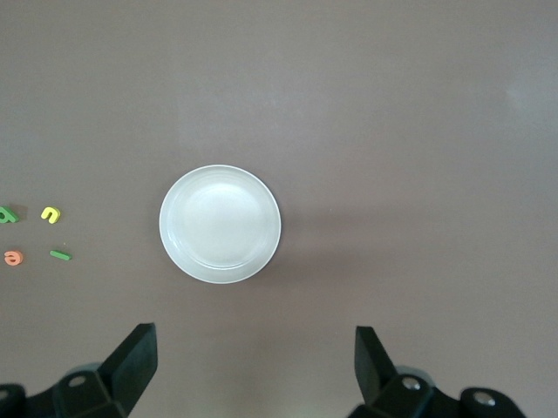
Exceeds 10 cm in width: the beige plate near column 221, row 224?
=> yes
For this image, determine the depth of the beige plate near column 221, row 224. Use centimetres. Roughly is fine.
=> 57 cm
